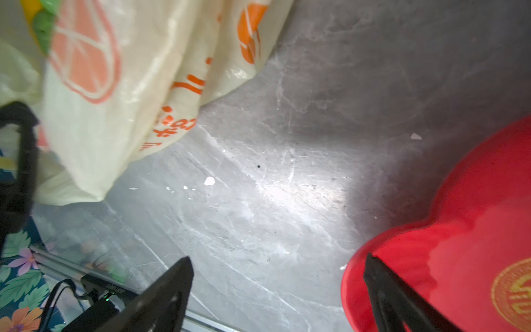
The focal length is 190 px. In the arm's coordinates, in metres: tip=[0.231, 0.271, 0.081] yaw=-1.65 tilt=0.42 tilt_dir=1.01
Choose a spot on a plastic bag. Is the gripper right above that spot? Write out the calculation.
Plastic bag: pixel (142, 60)
Spot straight below the gripper: (305, 202)
Error right in the picture: about -0.052 m
Error up in the picture: about 0.090 m
Picture right, in the arm's axes = (cos(yaw), sin(yaw)) = (cos(-1.65), sin(-1.65)) = (-0.079, -0.997)
Picture up, in the arm's axes = (-sin(yaw), cos(yaw)) = (0.997, -0.079)
Move = error right * picture right + error up * picture up = -0.052 * (-0.079, -0.997) + 0.090 * (0.997, -0.079) = (0.094, 0.045) m
New position = tip + move = (0.231, 0.271) + (0.094, 0.045) = (0.325, 0.316) m
Distance to move = sqrt(0.094^2 + 0.045^2) = 0.104 m
Lined up (within 0.02 m)? 0.104 >= 0.02, so no
